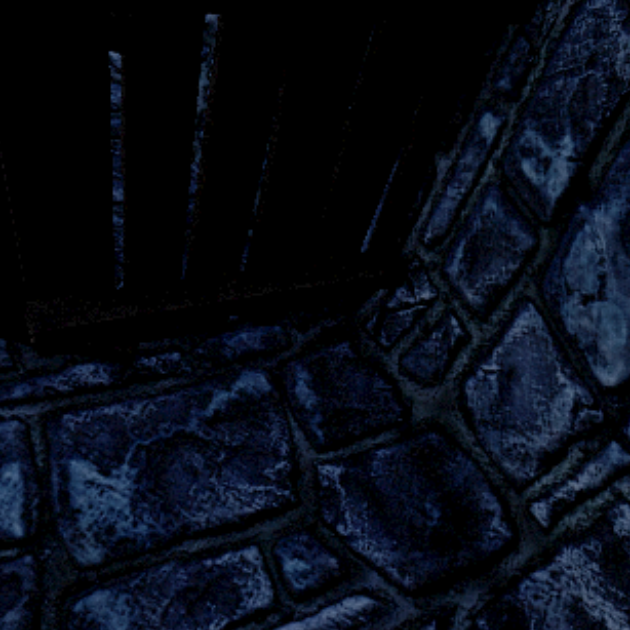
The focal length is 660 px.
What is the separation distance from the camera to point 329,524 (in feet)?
9.77

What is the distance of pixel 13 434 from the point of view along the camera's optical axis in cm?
294

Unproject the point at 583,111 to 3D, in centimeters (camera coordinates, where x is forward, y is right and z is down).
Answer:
(221, 89, -66)

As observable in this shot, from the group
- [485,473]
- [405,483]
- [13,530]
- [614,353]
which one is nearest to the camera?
[614,353]

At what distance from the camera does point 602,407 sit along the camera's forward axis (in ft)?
7.53

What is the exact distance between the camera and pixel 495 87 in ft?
8.40

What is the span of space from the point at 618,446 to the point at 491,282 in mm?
842

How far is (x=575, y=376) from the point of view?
7.84ft

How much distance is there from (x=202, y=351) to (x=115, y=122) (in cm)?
193

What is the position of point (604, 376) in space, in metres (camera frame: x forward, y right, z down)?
(2.27, 1.03, 0.22)

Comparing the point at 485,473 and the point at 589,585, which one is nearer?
the point at 589,585

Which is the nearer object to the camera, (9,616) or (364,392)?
(9,616)

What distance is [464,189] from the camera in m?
2.81

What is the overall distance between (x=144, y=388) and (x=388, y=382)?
124 centimetres

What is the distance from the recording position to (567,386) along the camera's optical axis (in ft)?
7.98

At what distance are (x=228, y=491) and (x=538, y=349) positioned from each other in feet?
4.95

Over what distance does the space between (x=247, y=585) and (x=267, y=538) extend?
0.76ft

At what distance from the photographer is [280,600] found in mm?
2702

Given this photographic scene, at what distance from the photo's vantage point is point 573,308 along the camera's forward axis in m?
2.36

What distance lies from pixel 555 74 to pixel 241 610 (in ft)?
7.74

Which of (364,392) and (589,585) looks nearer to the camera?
(589,585)

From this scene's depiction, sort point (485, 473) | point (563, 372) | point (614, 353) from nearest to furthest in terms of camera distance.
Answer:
point (614, 353), point (563, 372), point (485, 473)

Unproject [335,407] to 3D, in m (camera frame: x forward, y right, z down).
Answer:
(3.41, 0.11, 0.50)
